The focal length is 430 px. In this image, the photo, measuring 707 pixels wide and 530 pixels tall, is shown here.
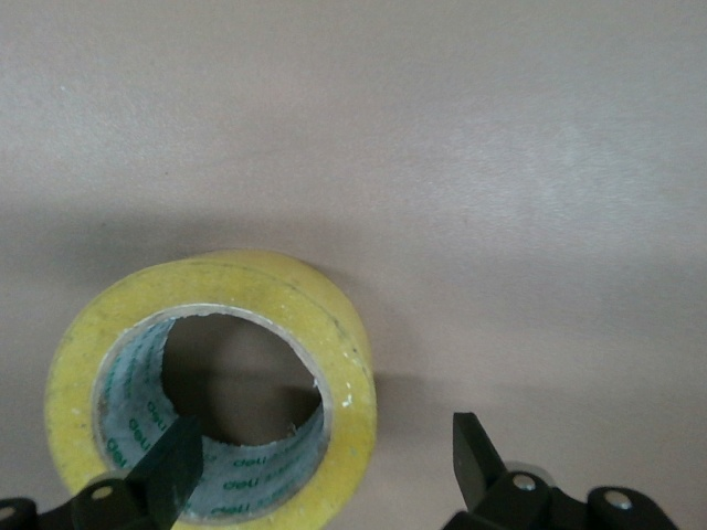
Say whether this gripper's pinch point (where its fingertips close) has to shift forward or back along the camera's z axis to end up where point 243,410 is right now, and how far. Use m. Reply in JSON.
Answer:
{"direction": "forward", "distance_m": 0.024}

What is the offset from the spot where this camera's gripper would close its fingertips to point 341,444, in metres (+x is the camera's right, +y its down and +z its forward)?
(0.006, 0.000, -0.020)

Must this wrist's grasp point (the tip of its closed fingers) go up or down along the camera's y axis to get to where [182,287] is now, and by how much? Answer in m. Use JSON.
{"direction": "up", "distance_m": 0.053}

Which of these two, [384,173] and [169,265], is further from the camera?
[384,173]

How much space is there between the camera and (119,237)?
17.6 centimetres

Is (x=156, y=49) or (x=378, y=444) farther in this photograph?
(x=378, y=444)

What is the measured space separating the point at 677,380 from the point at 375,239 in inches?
5.78

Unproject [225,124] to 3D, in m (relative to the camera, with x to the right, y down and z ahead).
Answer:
(-0.052, -0.057, 0.170)

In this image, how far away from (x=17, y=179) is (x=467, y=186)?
183mm

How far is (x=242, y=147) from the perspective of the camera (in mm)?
172

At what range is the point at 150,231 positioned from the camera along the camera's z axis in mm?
175

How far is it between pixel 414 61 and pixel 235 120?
0.075m

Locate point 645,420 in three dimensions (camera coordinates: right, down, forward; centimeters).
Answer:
(12.8, 6.8, 18.8)

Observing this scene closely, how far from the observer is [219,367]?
185 mm

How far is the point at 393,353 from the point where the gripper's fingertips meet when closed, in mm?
40

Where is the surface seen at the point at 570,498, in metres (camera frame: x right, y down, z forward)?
(0.054, 0.058, 0.106)

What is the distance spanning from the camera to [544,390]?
0.608 ft

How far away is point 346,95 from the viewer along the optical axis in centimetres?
16.9

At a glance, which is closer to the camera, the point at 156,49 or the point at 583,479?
the point at 156,49

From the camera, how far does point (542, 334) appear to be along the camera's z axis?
182 millimetres

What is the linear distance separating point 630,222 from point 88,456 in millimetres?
225

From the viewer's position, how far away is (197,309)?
0.452ft

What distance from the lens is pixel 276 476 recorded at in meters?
0.165

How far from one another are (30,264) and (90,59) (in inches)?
3.43

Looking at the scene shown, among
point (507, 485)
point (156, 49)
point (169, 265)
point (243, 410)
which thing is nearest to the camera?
point (507, 485)

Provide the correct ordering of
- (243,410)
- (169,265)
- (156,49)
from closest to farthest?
(169,265), (156,49), (243,410)

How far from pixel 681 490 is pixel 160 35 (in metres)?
0.296
